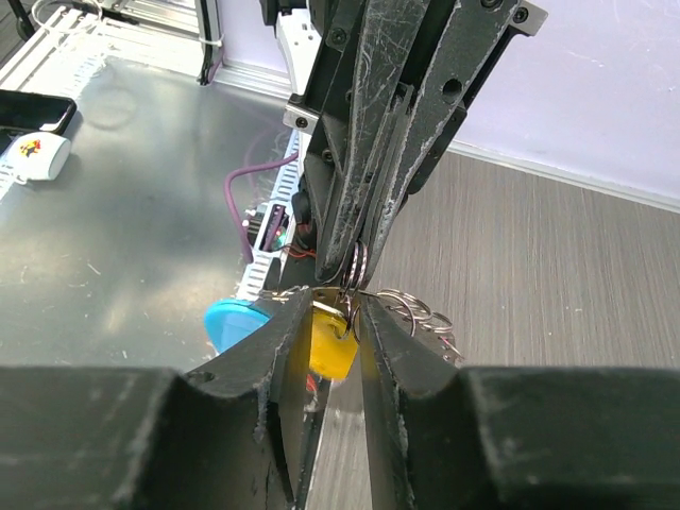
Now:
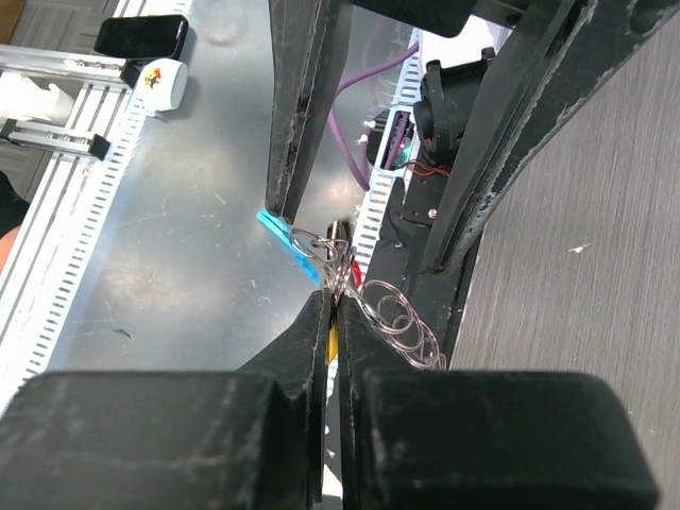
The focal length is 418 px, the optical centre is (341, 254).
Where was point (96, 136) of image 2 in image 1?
out of view
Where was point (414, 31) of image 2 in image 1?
[291, 143]
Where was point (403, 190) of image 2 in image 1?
[279, 269]
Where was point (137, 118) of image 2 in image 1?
[1, 184]
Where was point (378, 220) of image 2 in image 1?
[256, 294]
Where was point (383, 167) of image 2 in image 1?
[261, 249]
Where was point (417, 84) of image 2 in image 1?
[292, 184]
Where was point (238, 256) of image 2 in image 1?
[109, 327]
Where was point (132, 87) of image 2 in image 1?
[1, 153]
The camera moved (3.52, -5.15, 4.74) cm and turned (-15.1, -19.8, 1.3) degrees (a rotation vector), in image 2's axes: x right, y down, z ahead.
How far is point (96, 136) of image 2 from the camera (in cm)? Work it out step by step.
In image 1: out of view, so can't triangulate
Depth ≈ 55.1 cm
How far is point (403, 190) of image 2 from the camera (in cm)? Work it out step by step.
In image 1: (279, 269)
Lens distortion: small
With the camera's turn undone = (279, 269) rotated by (15.1, 19.8, -1.3) degrees = (425, 155)
Shift in y = 155 - 190 = -35 px
Pixels from centre = 155 - 254 = -99 px
Depth = (focal length × move down - pixels from centre × move ahead) / shift = (418 × (-5.15) - (-99) × 4.74) / (-35) = (-2152.7 - (-469.26)) / (-35) = -1683.44 / (-35) = 48.1 cm
